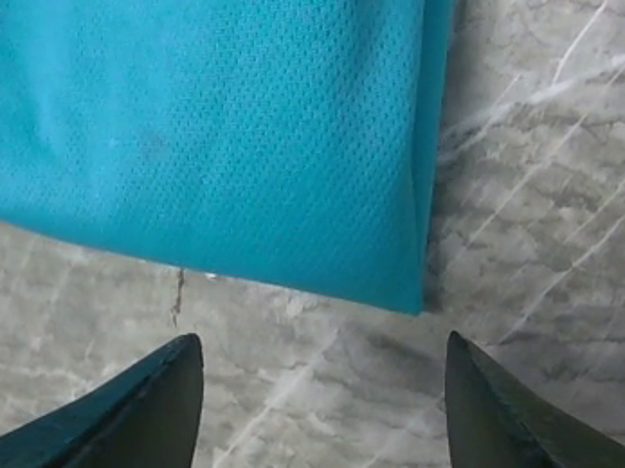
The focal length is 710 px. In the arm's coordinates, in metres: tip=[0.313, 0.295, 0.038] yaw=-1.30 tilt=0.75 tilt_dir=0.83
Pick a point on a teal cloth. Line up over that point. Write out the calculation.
Teal cloth: pixel (164, 49)
Where the gripper would land: (367, 322)
Gap right in the image ≈ -0.031 m
Gap up in the image ≈ 0.063 m
Image right, in the arm's axes = (cos(yaw), sin(yaw)) = (cos(-1.30), sin(-1.30)) = (0.267, -0.964)
Image up, in the arm's axes = (-sin(yaw), cos(yaw)) = (0.964, 0.267)
Move = gap right × image right + gap up × image up = -0.031 × (0.267, -0.964) + 0.063 × (0.964, 0.267) = (0.052, 0.047) m
Target = tip + move = (0.313, 0.295) + (0.052, 0.047) = (0.365, 0.342) m
Distance to move = √(0.052² + 0.047²) = 0.070 m
Lined up before the move (within 0.02 m)? 0.070 ≥ 0.02, so no
